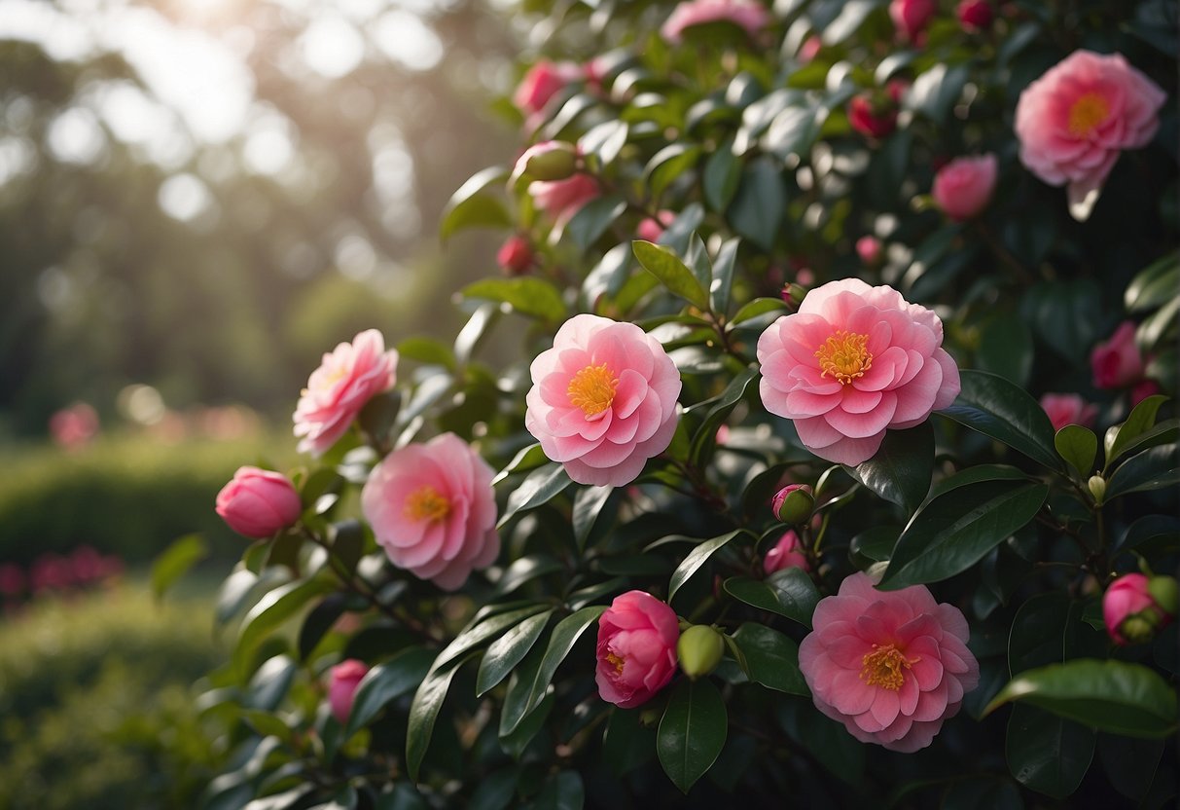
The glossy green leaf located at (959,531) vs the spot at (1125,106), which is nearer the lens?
The glossy green leaf located at (959,531), it seems.

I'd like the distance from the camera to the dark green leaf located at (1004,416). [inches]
That's 23 in.

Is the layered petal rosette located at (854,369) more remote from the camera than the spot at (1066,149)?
no

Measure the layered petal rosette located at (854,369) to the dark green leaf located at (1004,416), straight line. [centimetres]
Somewhere around 9 cm.

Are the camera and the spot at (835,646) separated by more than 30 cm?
yes

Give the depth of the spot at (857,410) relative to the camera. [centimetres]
Roughly 55 cm.

